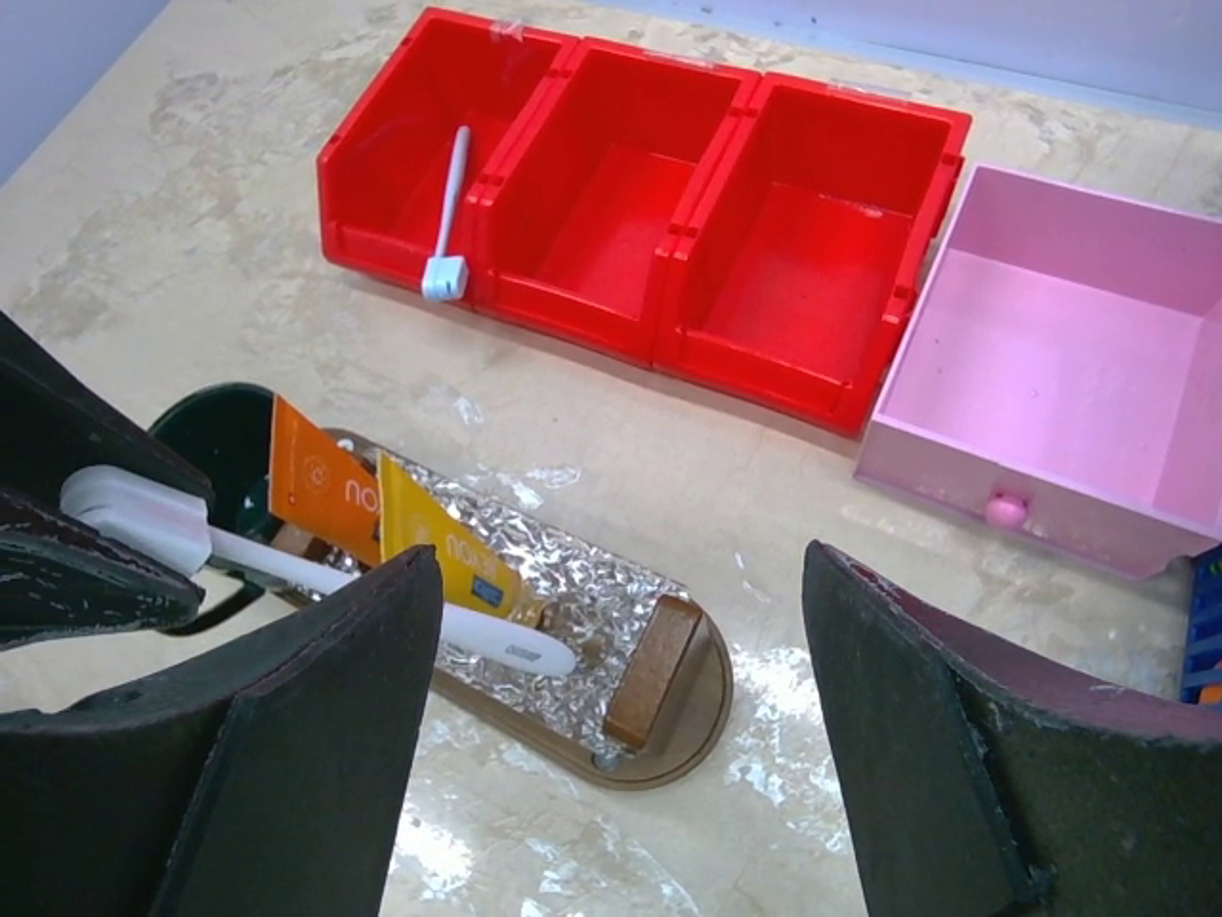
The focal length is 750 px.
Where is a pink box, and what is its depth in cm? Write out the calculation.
Position in the image: (1051, 409)
Opposite edges: (1025, 536), (1147, 204)
Span in pixels = √((1147 - 1025)² + (536 - 204)²) = 354 px
Real span ≈ 18.2 cm
Depth = focal length · real span / span in pixels = 750 · 18.2 / 354 = 38.6 cm
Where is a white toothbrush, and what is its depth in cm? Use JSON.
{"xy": [159, 520], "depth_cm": 16.4}
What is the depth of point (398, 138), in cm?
51.0
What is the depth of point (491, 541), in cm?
33.3
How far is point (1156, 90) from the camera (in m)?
0.496
